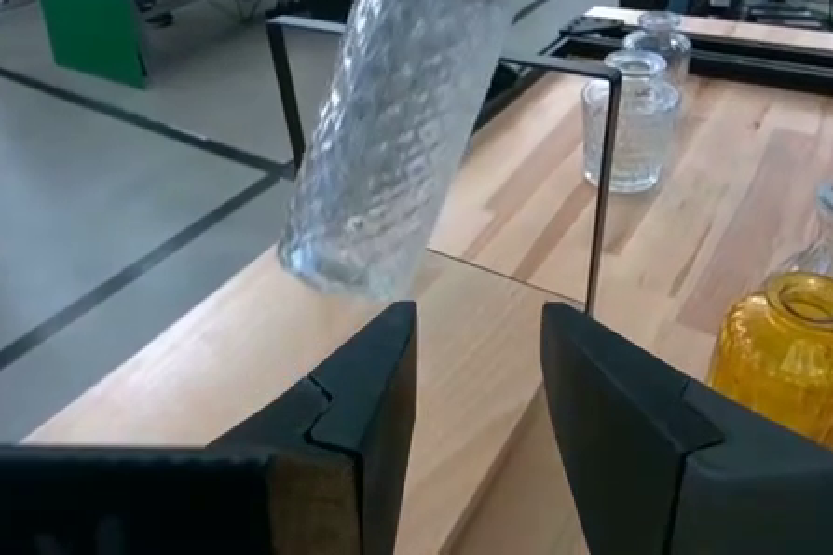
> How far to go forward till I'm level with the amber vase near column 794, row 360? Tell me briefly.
Around 12cm to go.
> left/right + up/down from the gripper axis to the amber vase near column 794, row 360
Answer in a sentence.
You'd move 14cm to the right and 8cm down.
